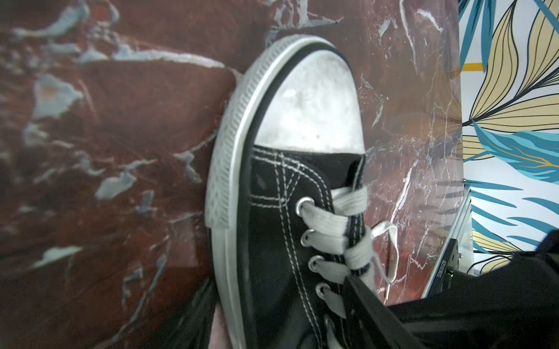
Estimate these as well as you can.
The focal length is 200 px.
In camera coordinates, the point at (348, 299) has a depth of 0.09 m.
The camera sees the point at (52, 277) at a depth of 0.07 m.
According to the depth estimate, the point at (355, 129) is 0.11 m from the camera.
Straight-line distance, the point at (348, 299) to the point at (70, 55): 0.14 m.
